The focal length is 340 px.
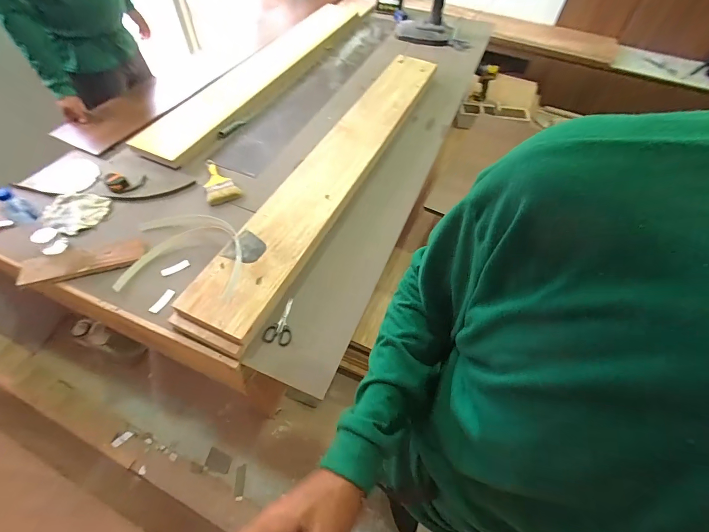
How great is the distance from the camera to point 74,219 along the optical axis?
107.5 centimetres

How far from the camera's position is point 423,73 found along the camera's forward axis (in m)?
1.757

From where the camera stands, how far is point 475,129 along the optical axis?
1.804 m

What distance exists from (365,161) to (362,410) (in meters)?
1.123

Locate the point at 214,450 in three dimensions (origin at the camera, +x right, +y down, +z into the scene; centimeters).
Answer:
(-55.7, 73.4, 134.7)

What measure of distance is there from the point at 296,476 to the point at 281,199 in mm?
1001

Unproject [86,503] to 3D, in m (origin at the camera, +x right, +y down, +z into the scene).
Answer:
(-0.582, 0.516, 0.735)

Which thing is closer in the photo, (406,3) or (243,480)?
(243,480)

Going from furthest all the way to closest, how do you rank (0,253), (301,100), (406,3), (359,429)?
1. (406,3)
2. (301,100)
3. (0,253)
4. (359,429)

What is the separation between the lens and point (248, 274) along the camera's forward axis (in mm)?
918

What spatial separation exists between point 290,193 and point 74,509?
2.985 feet

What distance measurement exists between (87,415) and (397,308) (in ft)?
5.256

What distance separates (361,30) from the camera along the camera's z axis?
215.5cm

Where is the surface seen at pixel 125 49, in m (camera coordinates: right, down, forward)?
(-0.946, -0.893, 1.406)

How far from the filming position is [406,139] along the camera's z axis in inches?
59.09

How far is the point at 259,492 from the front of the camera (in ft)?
4.203

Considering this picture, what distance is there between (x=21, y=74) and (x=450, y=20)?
92.78 inches

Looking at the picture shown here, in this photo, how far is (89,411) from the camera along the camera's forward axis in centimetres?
139.1

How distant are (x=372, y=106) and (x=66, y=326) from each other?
63.04 inches

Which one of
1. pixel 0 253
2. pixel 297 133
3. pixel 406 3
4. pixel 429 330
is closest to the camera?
pixel 429 330

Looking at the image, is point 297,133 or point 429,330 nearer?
point 429,330

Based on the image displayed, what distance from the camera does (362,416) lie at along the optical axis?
322 mm

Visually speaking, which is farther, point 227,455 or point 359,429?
point 227,455
